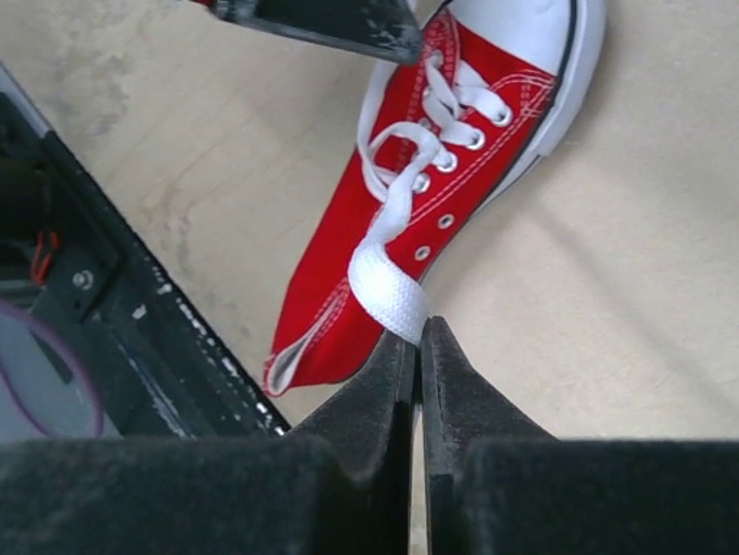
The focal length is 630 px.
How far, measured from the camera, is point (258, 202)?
1.319 feet

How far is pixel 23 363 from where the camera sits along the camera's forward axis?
0.517m

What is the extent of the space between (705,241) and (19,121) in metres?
0.494

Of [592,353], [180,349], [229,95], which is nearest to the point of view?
[592,353]

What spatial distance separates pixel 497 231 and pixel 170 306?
237mm

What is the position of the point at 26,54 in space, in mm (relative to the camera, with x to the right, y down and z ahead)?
(-269, -177, 511)

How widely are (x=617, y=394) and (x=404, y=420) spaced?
243 mm

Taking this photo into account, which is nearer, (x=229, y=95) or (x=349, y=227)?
(x=349, y=227)

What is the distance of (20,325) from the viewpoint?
517mm

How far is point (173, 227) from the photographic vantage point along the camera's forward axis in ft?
1.445

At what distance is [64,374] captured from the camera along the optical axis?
49.2cm

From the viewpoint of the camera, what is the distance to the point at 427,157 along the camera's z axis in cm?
29.0

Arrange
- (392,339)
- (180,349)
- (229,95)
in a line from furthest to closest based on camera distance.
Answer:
(180,349) > (229,95) > (392,339)

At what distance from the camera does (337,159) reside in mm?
370

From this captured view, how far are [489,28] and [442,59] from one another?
2.8cm

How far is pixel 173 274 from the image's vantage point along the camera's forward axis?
443 millimetres

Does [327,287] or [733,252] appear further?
[327,287]

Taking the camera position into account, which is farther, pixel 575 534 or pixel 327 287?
pixel 327 287

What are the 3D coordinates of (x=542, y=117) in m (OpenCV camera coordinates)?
(0.078, -0.072, 0.275)

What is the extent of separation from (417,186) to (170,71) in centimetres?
23.6

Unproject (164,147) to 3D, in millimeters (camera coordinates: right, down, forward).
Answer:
(-139, -89, 441)

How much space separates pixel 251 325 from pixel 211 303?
1.42 inches

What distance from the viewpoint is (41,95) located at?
1.656 feet
